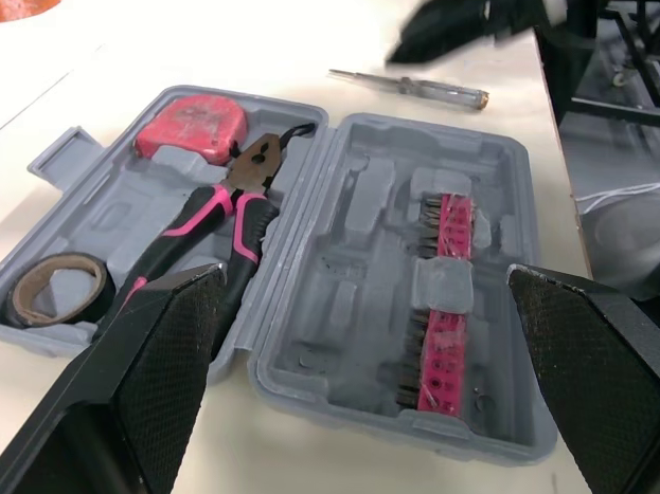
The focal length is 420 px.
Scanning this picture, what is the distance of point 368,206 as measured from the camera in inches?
9.15

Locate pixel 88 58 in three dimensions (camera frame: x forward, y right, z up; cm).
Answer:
(36.0, -21.0, 16.4)

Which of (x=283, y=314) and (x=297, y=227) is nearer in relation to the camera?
(x=283, y=314)

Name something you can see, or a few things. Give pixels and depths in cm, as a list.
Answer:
- pink bit strip (444, 358): 17.5 cm

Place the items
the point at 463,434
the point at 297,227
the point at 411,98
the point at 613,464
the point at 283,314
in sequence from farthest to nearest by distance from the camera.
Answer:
the point at 411,98 > the point at 297,227 > the point at 283,314 > the point at 463,434 > the point at 613,464

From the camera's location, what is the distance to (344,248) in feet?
0.715

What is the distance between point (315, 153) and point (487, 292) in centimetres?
12.7

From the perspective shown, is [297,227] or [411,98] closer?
[297,227]

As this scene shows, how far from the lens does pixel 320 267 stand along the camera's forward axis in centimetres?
20.9

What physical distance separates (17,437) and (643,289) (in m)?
0.376

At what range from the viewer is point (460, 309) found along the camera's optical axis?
0.187 meters

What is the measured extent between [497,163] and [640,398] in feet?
0.758

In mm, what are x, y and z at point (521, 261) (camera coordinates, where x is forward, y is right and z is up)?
(211, 97, -8)

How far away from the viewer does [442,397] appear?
0.537 feet

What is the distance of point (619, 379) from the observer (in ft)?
0.211

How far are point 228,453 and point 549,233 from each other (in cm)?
20.6

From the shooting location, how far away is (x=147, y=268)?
0.197m

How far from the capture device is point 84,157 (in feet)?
0.776
